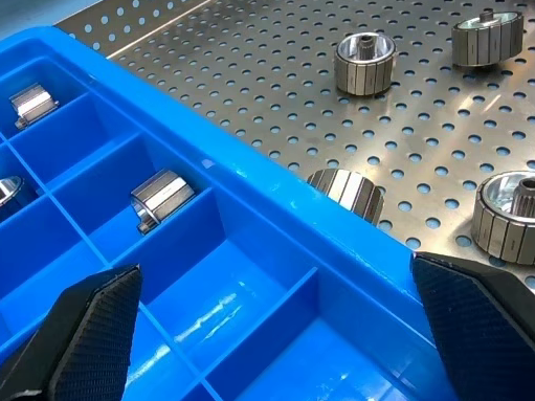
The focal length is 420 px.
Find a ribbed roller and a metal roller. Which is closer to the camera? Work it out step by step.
Ribbed roller: pixel (489, 39), depth ≈ 23.3 cm
Metal roller: pixel (521, 222), depth ≈ 15.6 cm
Compare the depths: 15.6 < 23.3
Answer: metal roller
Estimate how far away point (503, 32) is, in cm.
23.0
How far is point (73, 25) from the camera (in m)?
0.315
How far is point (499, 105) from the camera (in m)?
0.230
